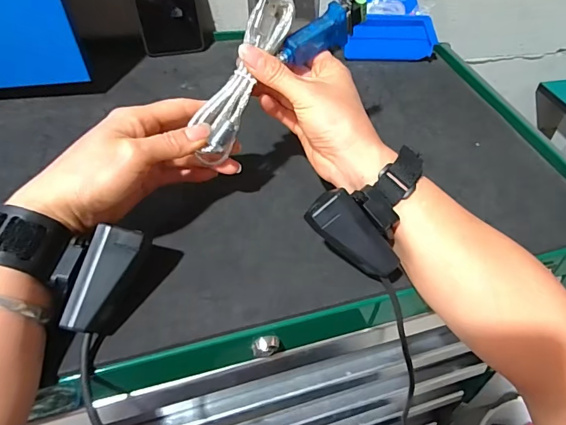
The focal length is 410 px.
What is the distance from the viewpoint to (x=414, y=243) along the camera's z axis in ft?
0.941

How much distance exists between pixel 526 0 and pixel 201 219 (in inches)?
27.72

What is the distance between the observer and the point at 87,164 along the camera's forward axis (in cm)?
28.3

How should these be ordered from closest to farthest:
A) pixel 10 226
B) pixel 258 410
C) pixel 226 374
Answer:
pixel 10 226
pixel 226 374
pixel 258 410

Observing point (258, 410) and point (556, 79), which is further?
point (556, 79)

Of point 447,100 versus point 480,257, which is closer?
point 480,257

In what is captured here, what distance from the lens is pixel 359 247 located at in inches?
10.97

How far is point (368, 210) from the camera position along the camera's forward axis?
10.97 inches

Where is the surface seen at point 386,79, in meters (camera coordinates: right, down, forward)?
(0.144, -0.184, 0.543)

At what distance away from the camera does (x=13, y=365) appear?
0.255 metres

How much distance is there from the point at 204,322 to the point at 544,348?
23.3 cm

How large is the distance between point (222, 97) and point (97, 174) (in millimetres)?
108

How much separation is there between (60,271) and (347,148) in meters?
0.205

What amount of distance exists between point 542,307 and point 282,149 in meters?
0.283

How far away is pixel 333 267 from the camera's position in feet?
1.096

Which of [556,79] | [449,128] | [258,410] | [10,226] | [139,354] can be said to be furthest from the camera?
[556,79]

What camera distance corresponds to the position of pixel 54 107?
484 mm

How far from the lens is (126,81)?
531 millimetres

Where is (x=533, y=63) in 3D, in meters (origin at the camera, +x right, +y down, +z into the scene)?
(0.520, -0.308, 0.771)

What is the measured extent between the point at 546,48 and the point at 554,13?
7.2cm

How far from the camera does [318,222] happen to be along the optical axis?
0.900 ft

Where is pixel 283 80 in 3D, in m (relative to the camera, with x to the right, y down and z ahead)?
(0.002, -0.101, 0.309)
